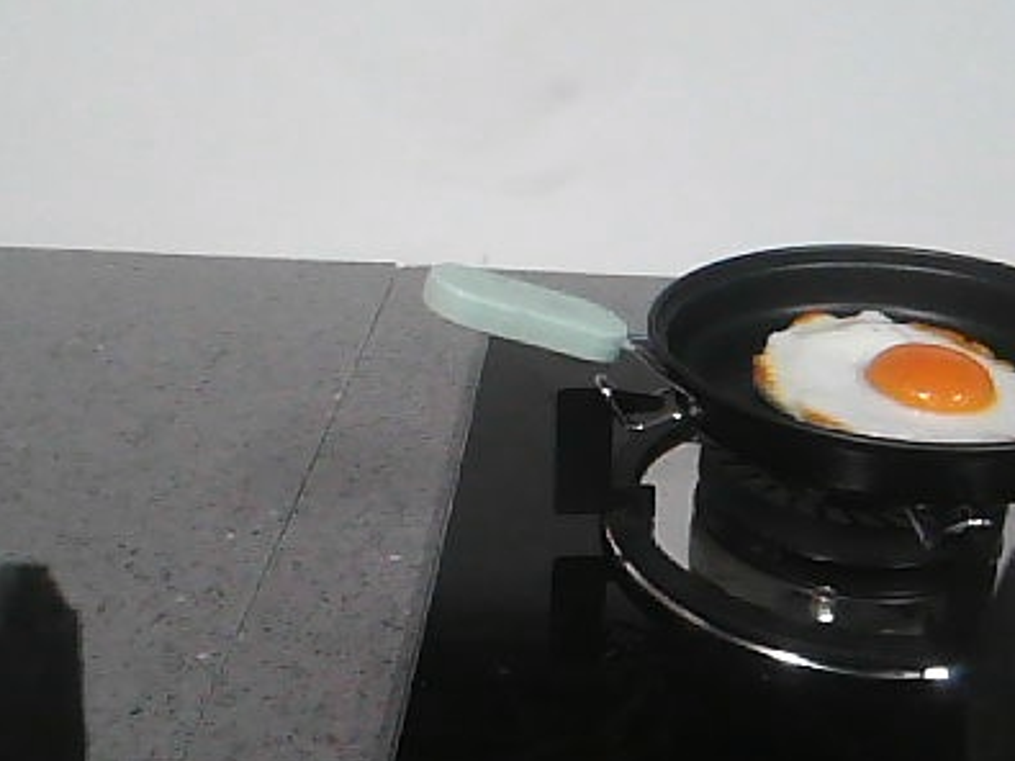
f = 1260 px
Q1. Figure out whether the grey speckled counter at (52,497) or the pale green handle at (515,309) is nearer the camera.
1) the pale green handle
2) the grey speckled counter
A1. 1

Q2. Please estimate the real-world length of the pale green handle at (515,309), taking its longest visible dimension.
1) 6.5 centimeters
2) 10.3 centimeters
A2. 1

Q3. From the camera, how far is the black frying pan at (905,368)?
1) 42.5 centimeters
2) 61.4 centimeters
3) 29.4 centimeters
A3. 1

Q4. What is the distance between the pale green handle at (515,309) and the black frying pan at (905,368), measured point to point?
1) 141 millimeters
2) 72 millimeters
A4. 1

